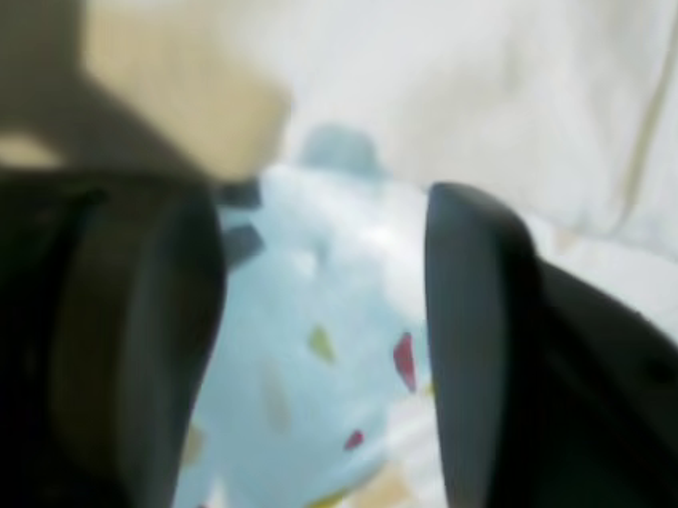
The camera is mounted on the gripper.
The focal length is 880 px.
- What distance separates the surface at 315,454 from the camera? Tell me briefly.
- Looks like 157mm.
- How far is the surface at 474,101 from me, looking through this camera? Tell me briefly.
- It's 145mm away.
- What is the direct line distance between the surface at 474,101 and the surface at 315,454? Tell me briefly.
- Estimated: 67mm.
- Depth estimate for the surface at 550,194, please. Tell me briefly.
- About 163mm from the camera.
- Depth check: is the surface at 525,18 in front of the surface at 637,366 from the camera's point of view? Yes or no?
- No.
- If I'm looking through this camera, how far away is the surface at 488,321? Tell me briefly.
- I'd say 93mm.
